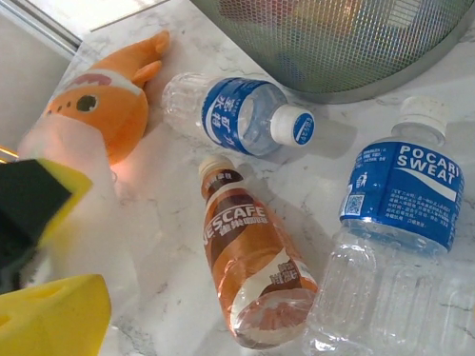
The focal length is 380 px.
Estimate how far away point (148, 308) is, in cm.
32.5
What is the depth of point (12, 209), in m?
0.217
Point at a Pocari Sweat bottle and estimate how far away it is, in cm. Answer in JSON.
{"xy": [402, 196], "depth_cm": 18.9}
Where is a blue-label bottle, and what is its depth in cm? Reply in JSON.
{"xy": [238, 115], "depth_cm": 28.9}
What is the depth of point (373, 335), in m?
0.170
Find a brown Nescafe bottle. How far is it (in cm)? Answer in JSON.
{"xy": [254, 252], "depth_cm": 22.4}
